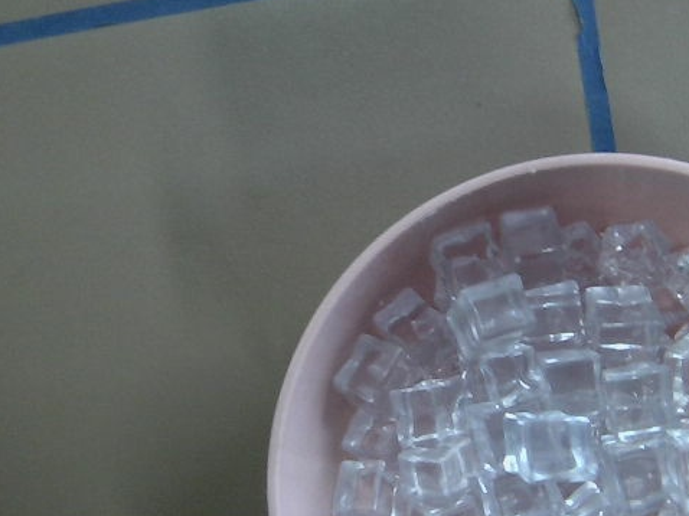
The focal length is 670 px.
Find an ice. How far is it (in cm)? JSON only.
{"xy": [548, 446], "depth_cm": 21.9}
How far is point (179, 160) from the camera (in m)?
0.305
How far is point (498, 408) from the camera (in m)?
0.232
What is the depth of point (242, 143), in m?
0.304
